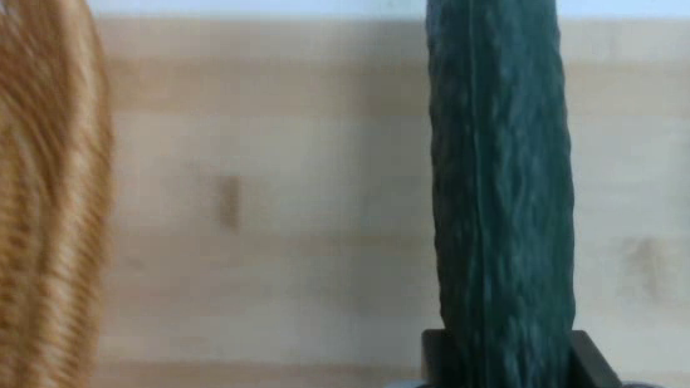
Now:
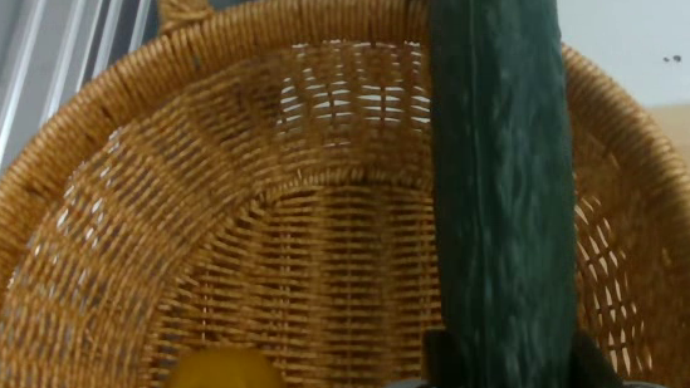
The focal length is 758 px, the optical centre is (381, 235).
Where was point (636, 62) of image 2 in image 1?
out of view
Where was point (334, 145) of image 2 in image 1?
out of view
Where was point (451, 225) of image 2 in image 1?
moved
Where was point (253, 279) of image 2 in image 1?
out of view
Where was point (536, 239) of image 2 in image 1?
moved
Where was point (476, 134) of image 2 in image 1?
moved
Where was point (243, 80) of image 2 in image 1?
out of view
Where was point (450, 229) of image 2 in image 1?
moved
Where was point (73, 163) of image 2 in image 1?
out of view
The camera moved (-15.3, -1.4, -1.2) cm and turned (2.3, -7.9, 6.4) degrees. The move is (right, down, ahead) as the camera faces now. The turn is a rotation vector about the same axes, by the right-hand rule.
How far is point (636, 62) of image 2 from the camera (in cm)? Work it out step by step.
In image 1: out of view, so can't triangulate
Estimated depth ≈ 34.0 cm
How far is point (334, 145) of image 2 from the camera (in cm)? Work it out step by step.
In image 1: out of view, so can't triangulate
Estimated depth ≈ 32.3 cm
